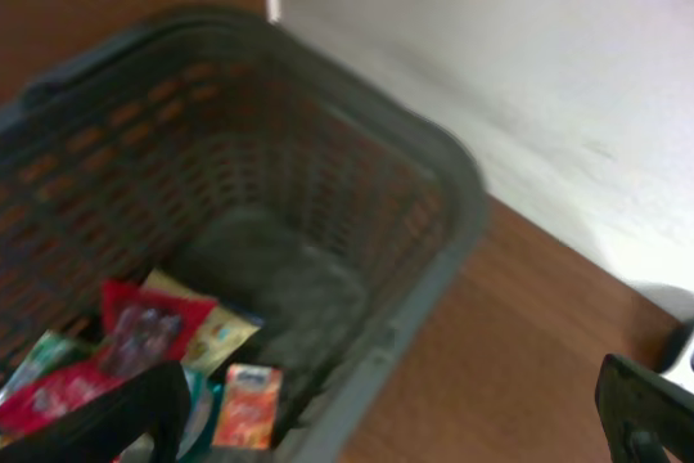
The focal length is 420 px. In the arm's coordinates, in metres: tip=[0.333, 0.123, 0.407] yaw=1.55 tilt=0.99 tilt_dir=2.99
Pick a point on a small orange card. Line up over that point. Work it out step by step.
Small orange card: at (253, 381)
Where the gripper would land: (336, 431)
Gap right in the image: about -0.068 m
Gap up in the image: about 0.060 m
Image right, in the arm's axes = (cos(yaw), sin(yaw)) = (cos(1.55), sin(1.55)) = (0.021, 1.000)
Image up, in the arm's axes = (-sin(yaw), cos(yaw)) = (-1.000, 0.021)
Move = gap right * image right + gap up * image up = -0.068 * (0.021, 1.000) + 0.060 * (-1.000, 0.021) = (-0.061, -0.067) m
New position = tip + move = (0.333, 0.123) + (-0.061, -0.067) = (0.272, 0.056) m
Length of the move = sqrt((-0.061)^2 + (-0.067)^2) = 0.091 m
Lined up already (within 0.02 m)? 0.091 >= 0.02, so no
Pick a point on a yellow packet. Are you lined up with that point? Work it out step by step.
Yellow packet: at (224, 332)
Where the gripper would land: (336, 431)
Gap right in the image: about -0.102 m
Gap up in the image: about 0.102 m
Image right, in the arm's axes = (cos(yaw), sin(yaw)) = (cos(1.55), sin(1.55)) = (0.021, 1.000)
Image up, in the arm's axes = (-sin(yaw), cos(yaw)) = (-1.000, 0.021)
Move = gap right * image right + gap up * image up = -0.102 * (0.021, 1.000) + 0.102 * (-1.000, 0.021) = (-0.104, -0.100) m
New position = tip + move = (0.333, 0.123) + (-0.104, -0.100) = (0.229, 0.023) m
Length of the move = sqrt((-0.104)^2 + (-0.100)^2) = 0.144 m
Lined up (within 0.02 m)? 0.144 >= 0.02, so no
